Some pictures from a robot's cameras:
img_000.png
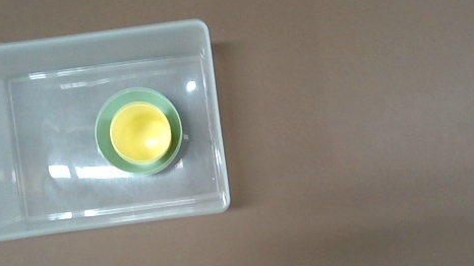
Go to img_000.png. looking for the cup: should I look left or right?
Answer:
Left
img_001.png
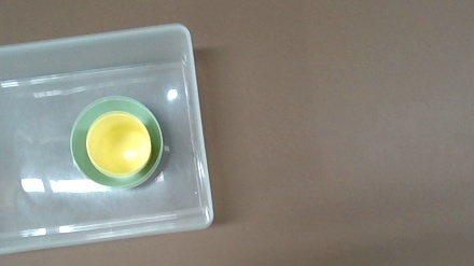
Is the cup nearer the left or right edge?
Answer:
Left
